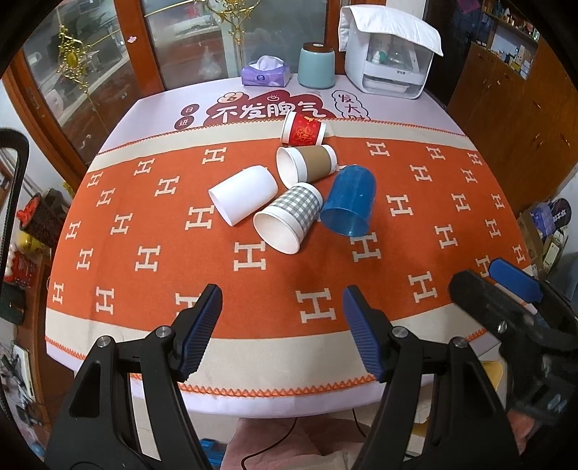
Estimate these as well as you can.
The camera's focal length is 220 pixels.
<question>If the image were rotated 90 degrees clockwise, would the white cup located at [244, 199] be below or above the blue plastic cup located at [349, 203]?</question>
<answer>above</answer>
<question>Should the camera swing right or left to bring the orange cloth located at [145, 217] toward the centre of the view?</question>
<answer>left</answer>
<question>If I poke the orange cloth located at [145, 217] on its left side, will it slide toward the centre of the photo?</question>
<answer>yes</answer>
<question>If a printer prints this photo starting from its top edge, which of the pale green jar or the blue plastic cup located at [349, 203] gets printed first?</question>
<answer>the pale green jar</answer>
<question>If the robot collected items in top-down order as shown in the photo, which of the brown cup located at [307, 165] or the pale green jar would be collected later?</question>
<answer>the brown cup</answer>
